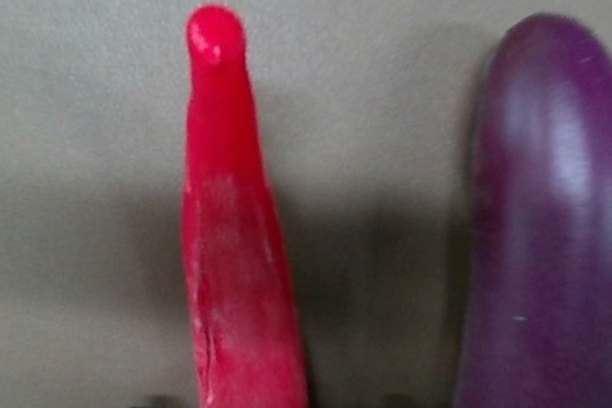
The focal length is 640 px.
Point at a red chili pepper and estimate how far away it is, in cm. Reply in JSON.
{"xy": [241, 300], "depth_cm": 14.6}
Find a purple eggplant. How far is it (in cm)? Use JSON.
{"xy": [553, 338], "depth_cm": 13.4}
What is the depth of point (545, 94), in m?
0.13
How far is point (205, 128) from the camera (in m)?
0.14
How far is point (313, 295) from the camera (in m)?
0.17
